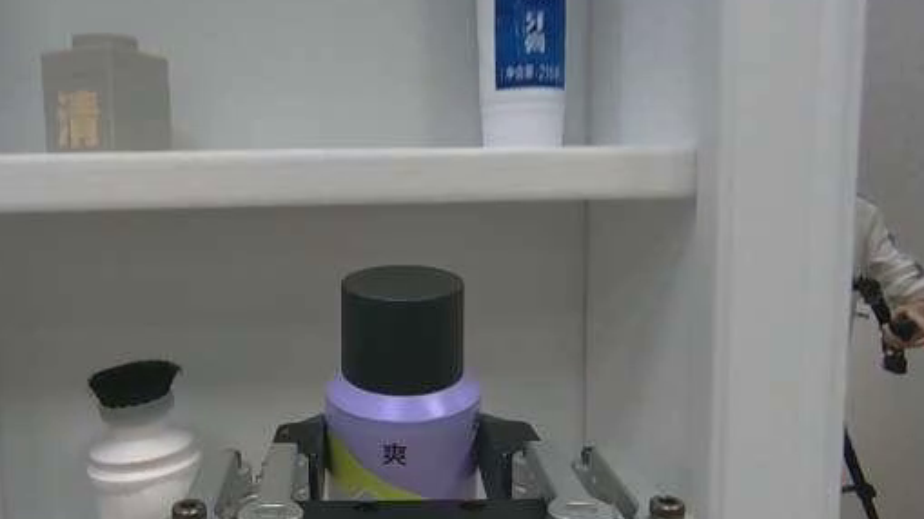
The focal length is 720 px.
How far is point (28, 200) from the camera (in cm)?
21.5
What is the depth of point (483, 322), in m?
0.332
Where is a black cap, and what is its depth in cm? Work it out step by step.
Location: (135, 383)
Endpoints: (95, 394), (177, 372)
Span in pixels = sqrt((177 - 95)**2 + (394 - 372)**2) = 85 px
Real span ~ 2.9 cm
Depth = focal length * real span / span in pixels = 720 * 2.9 / 85 = 24.6 cm
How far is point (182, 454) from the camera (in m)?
0.255
